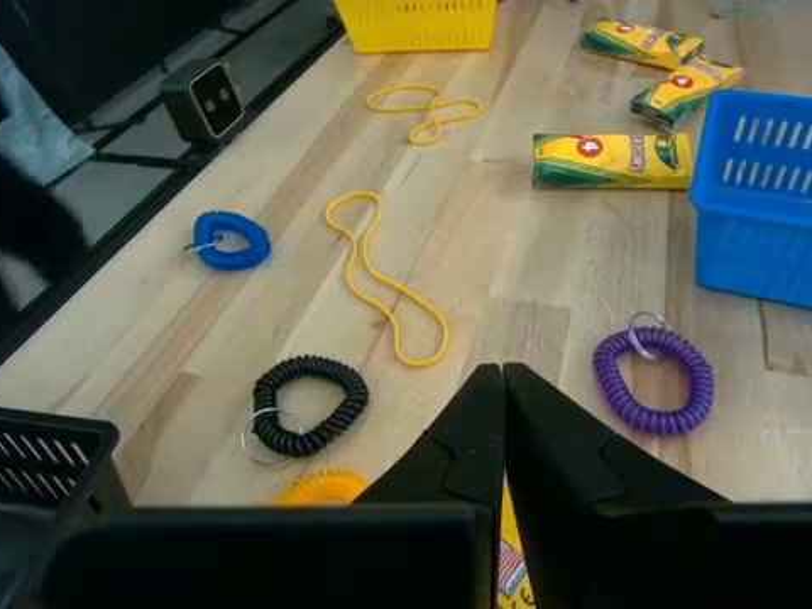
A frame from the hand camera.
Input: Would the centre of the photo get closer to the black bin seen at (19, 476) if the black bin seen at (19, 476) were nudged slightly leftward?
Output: no
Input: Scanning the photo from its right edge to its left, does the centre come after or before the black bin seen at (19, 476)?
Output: before
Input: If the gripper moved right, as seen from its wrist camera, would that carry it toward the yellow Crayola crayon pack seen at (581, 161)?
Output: yes
